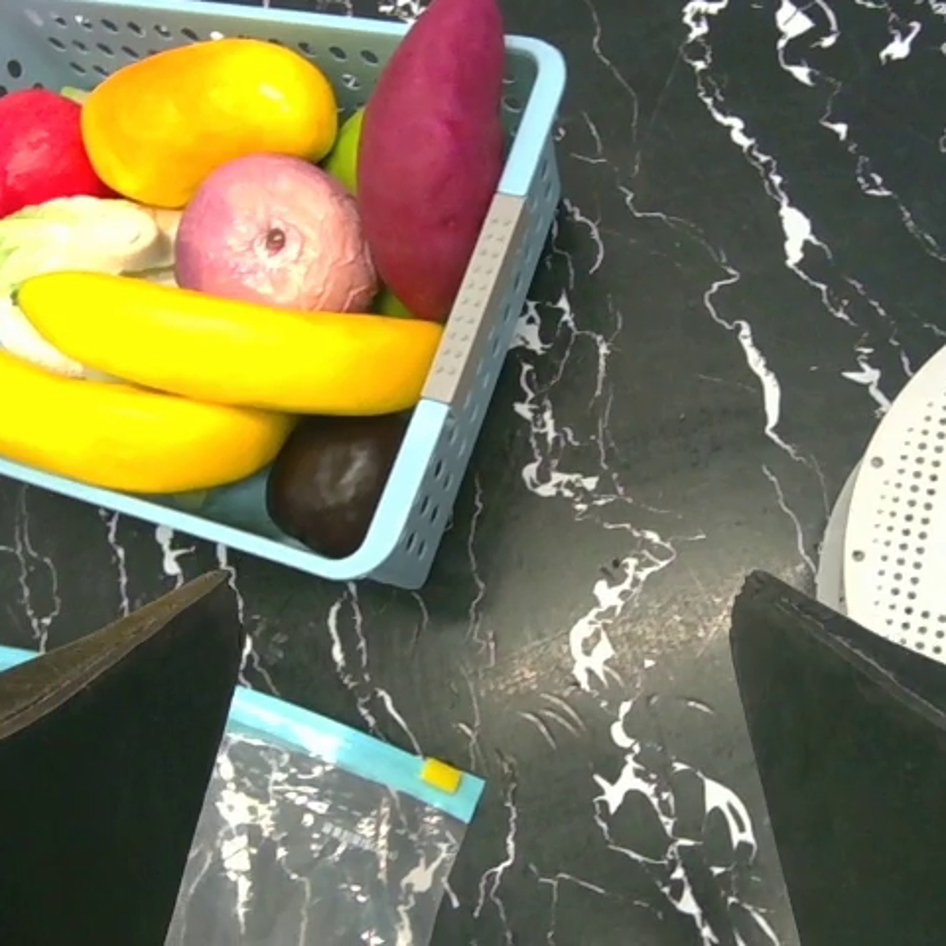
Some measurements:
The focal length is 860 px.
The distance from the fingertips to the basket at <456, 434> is 160 mm.
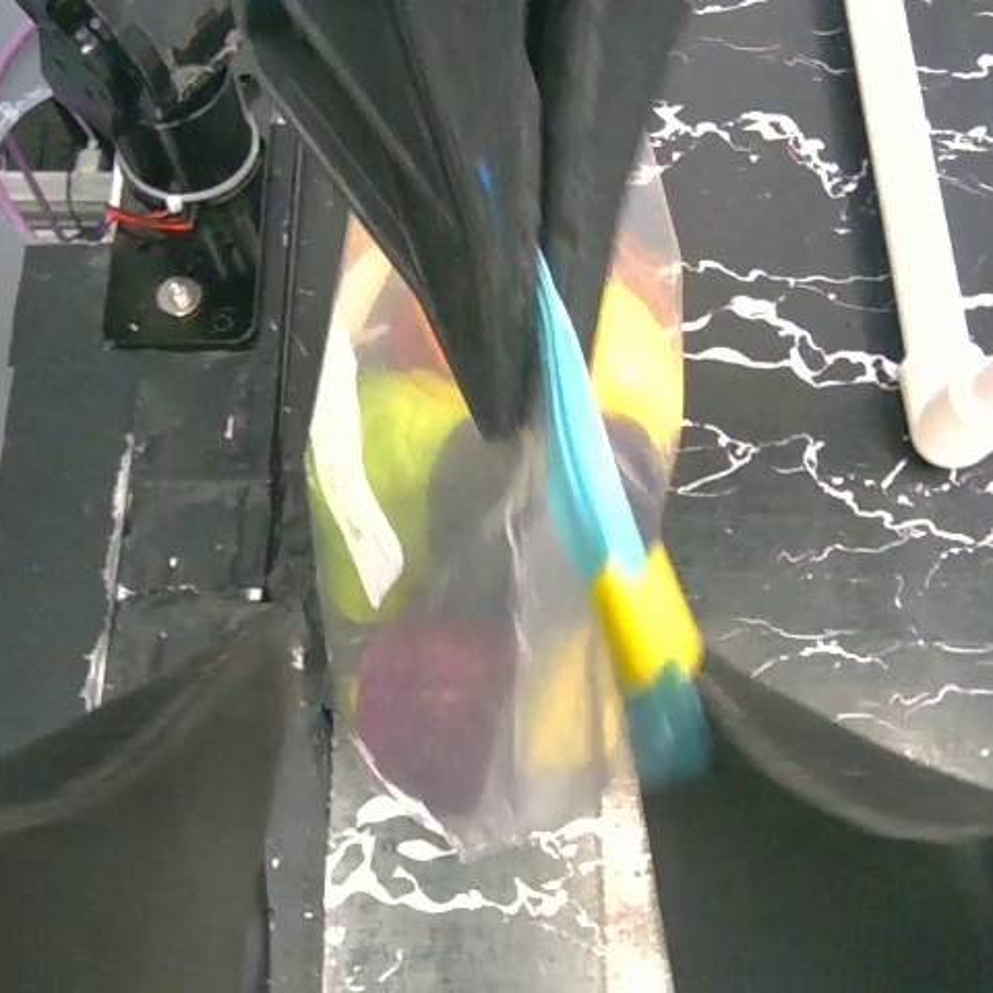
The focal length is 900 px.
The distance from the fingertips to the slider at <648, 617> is 49 mm.
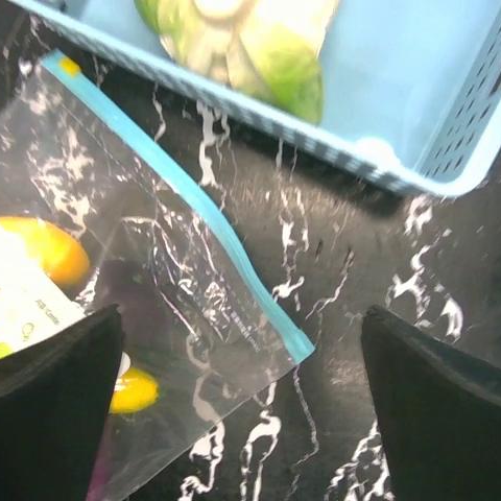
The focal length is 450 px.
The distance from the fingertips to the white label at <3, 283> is 168 mm.
